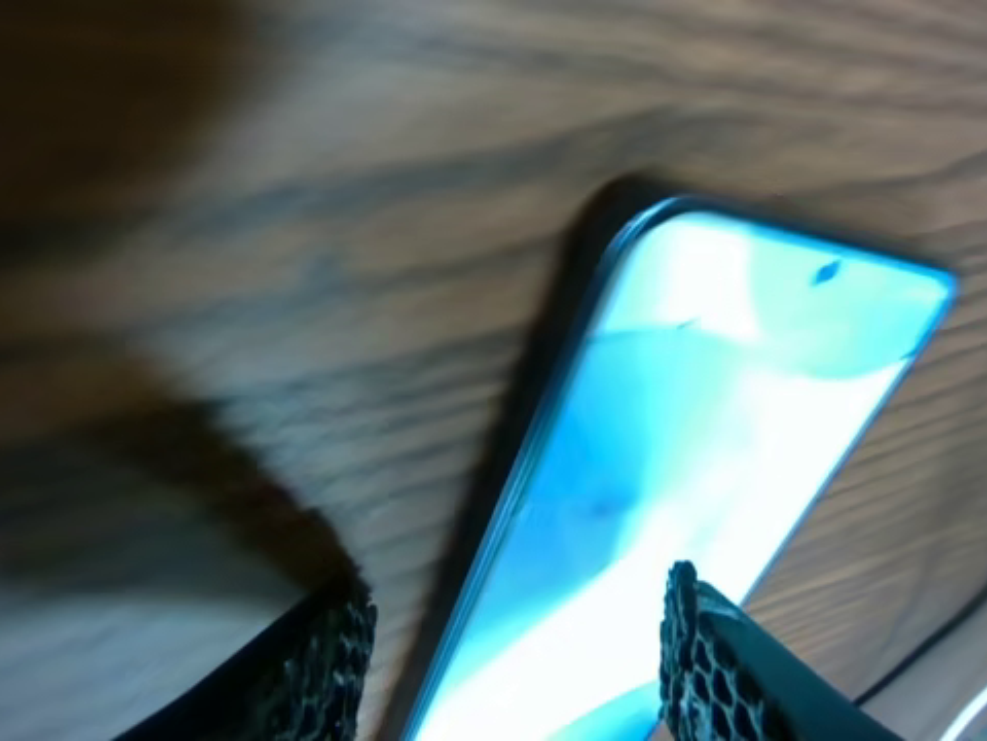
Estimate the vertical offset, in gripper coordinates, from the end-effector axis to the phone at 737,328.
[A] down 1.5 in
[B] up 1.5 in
B

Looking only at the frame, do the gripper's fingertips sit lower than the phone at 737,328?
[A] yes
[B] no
A

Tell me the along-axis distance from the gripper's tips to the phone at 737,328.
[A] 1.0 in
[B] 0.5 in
B

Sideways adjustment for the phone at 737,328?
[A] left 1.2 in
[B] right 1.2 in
B

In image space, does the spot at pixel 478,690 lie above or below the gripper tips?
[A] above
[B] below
B

